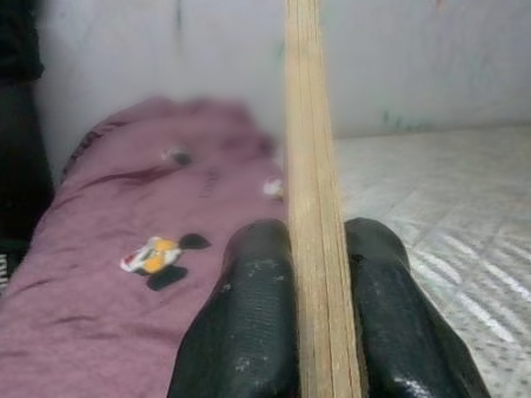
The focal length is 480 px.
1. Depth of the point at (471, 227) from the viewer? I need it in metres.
around 0.758 meters
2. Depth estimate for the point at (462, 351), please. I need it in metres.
around 0.066 meters
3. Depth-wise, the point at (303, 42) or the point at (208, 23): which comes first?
the point at (303, 42)
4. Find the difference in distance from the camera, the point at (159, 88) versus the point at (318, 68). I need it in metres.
around 1.162 meters
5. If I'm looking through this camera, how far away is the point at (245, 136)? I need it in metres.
around 1.161 meters
